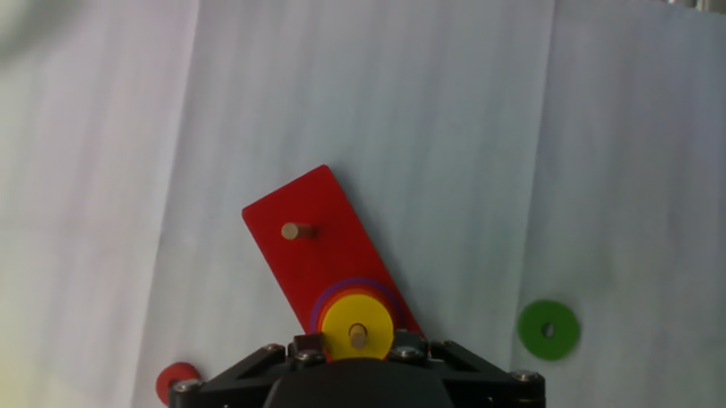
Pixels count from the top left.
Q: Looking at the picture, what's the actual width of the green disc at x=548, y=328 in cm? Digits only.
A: 3.5
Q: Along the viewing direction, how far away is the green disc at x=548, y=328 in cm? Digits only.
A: 30.2
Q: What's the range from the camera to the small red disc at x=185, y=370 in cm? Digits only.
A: 29.8
